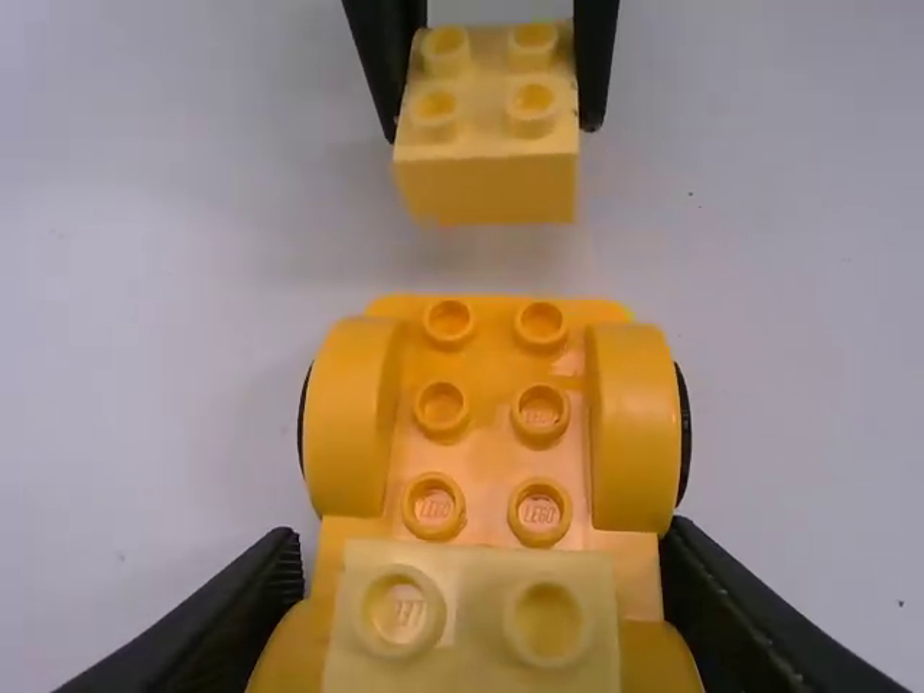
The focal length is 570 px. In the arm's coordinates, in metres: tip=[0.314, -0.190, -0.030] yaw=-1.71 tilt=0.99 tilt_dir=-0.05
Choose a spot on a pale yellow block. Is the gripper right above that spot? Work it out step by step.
Pale yellow block: at (469, 635)
Spot straight below the gripper: (477, 556)
Gap right in the image ≈ 0.003 m
Gap up in the image ≈ -0.014 m
Image right, in the arm's axes = (cos(yaw), sin(yaw)) = (cos(-1.71), sin(-1.71)) = (-0.139, -0.990)
Image up, in the arm's axes = (-sin(yaw), cos(yaw)) = (0.990, -0.139)
Move = gap right × image right + gap up × image up = 0.003 × (-0.139, -0.990) + (-0.014) × (0.990, -0.139) = (-0.014, -0.001) m
Target = tip + move = (0.314, -0.190) + (-0.014, -0.001) = (0.300, -0.191) m
Length of the move = √((-0.014)² + (-0.001)²) = 0.014 m
Lined up (within 0.02 m)? 0.014 < 0.02, so yes
